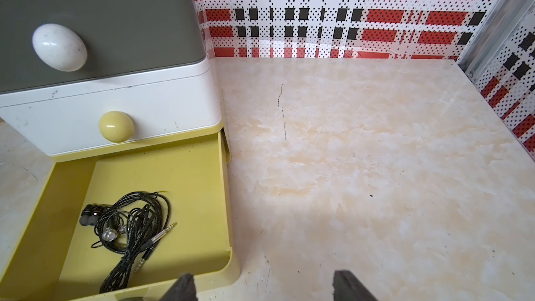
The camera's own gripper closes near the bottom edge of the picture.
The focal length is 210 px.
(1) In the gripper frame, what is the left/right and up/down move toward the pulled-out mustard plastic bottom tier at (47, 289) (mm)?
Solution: left by 222 millimetres / down by 114 millimetres
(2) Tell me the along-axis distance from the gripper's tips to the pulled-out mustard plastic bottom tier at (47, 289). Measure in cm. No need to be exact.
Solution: about 8 centimetres
